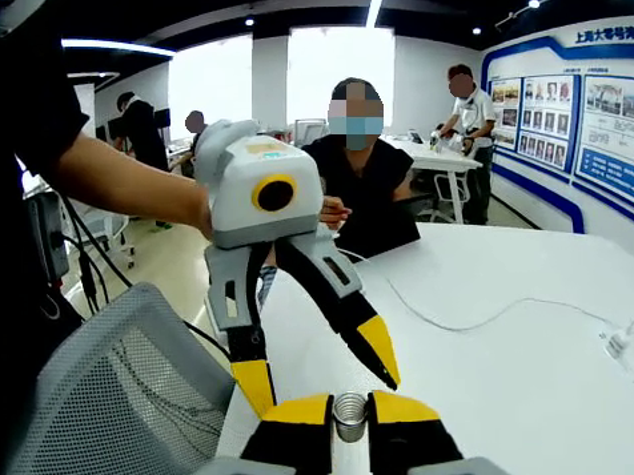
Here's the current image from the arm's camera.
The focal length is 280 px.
The straight-line distance between the surface at (484, 217) and the surface at (132, 398) is 109.0 inches.
The surface at (425, 316) is at a depth of 15.6 inches.
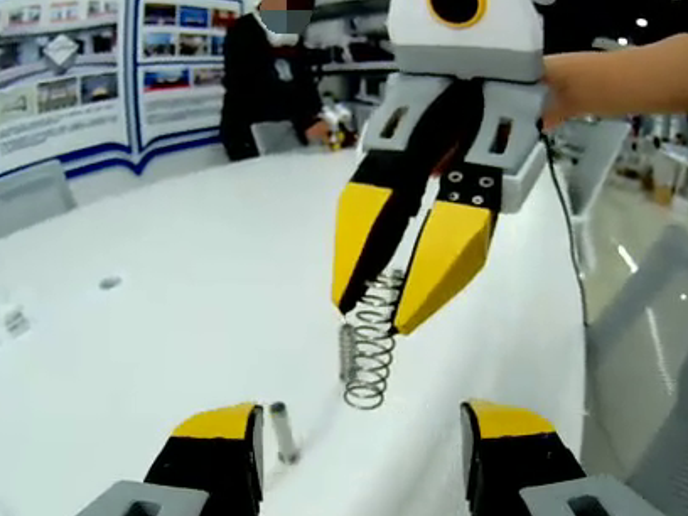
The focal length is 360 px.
The straight-line distance between the surface at (282, 459) and the surface at (108, 26) is 95.0 inches.
The surface at (115, 172) is at a depth of 74.3 inches.
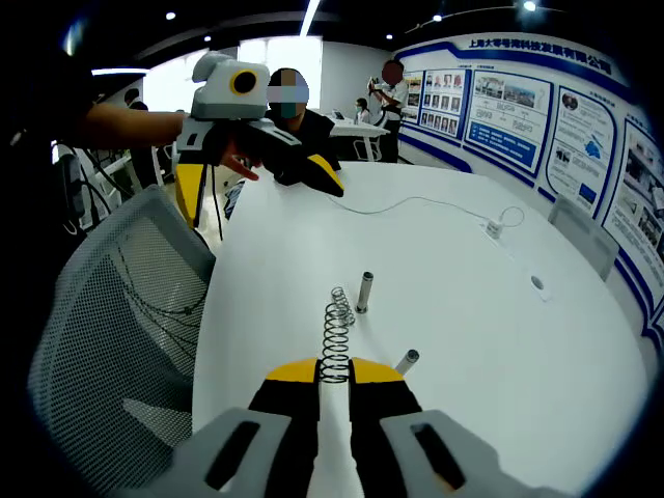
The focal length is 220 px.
The straight-line distance between the surface at (160, 227) and the surface at (313, 355) is 10.7 inches.
The surface at (357, 87) is at a depth of 139.4 inches.
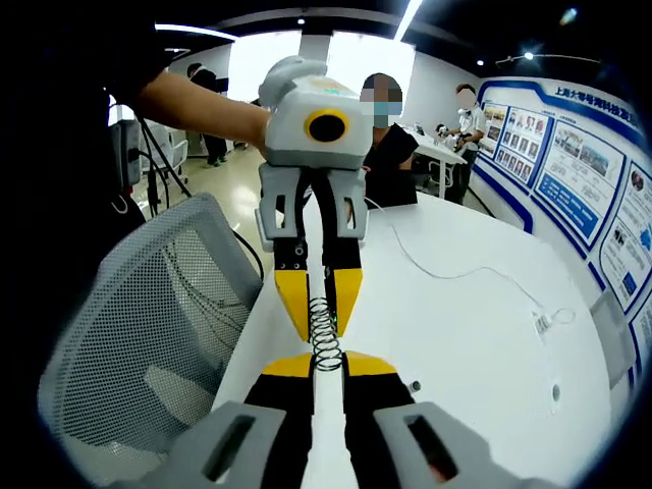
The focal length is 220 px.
The straight-line distance between the surface at (210, 279) and the surface at (510, 197) is 135.4 inches.
The surface at (184, 224) is at a depth of 8.3 inches.
